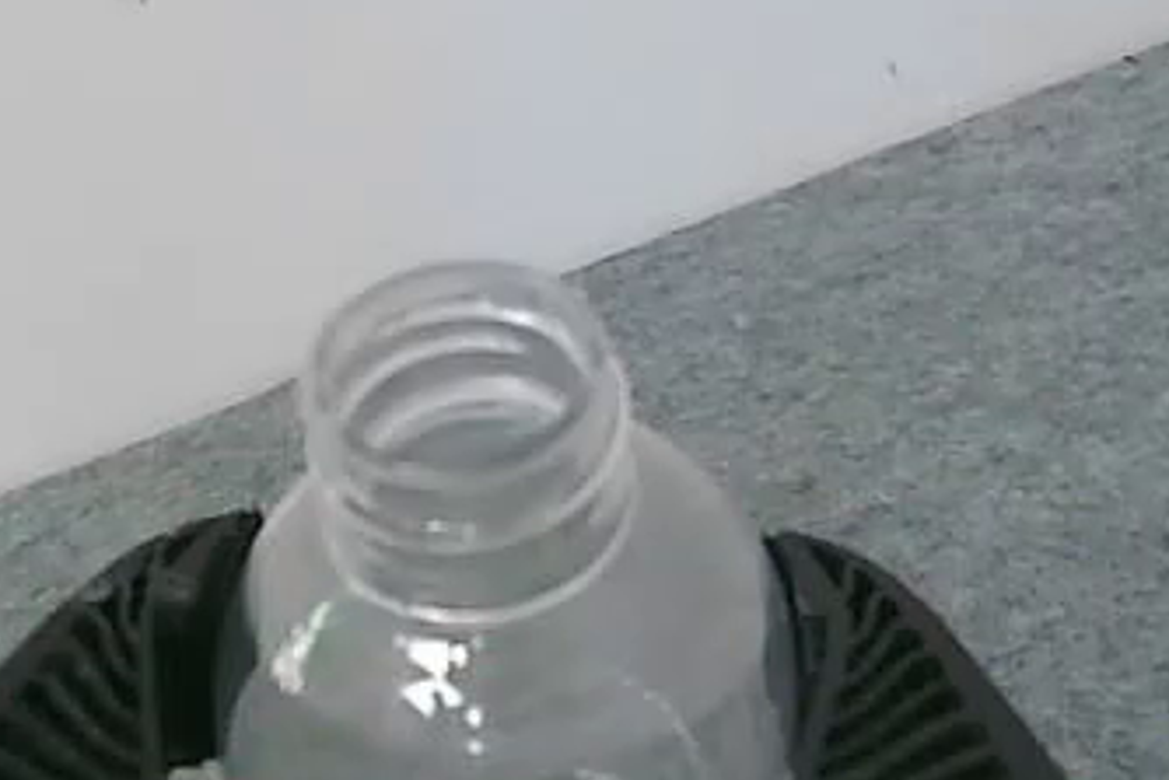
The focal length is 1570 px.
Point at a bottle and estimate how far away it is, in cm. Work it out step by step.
Location: (505, 729)
Opposite edges: (243, 669), (792, 669)
Span in pixels = 792 - 243 = 549 px
Physical span ≈ 4.0 cm
Distance from the camera = focal length * physical span / span in pixels = 1570 * 4.0 / 549 = 11.4 cm
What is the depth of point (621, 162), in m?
0.52
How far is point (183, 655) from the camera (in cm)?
11.4
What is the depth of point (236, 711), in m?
0.12
